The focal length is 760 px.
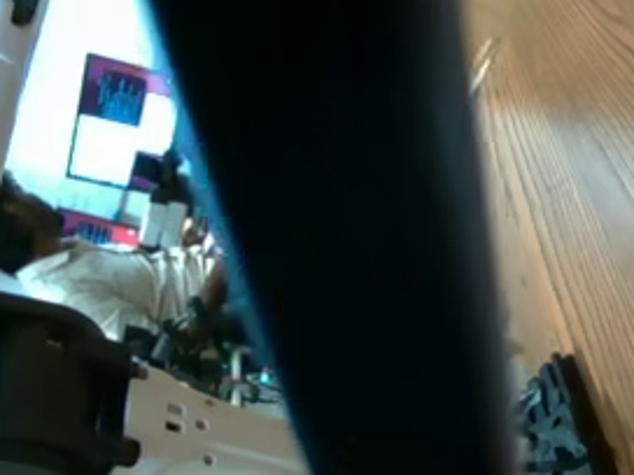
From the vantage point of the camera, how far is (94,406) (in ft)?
1.146

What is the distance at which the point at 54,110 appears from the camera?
3.040m

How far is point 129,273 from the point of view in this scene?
191.9cm

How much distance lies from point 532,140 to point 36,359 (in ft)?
1.768

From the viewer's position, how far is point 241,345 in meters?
1.864

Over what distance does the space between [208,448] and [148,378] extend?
0.045m

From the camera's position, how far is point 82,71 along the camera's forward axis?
300.4 centimetres

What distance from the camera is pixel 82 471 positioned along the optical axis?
0.334 m

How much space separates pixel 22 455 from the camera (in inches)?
12.59

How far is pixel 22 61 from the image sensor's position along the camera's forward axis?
0.778 ft

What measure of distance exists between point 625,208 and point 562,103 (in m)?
0.161

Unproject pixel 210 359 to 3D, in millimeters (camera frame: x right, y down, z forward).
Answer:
(-246, 296, 1865)

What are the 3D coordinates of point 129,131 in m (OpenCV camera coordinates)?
(-0.693, -0.398, 3.004)

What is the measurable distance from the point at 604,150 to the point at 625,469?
264 millimetres

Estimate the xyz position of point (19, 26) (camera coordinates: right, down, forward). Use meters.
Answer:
(-0.082, -0.059, 0.227)

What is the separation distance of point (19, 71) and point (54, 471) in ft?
0.558

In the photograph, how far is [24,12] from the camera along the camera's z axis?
22.3 cm
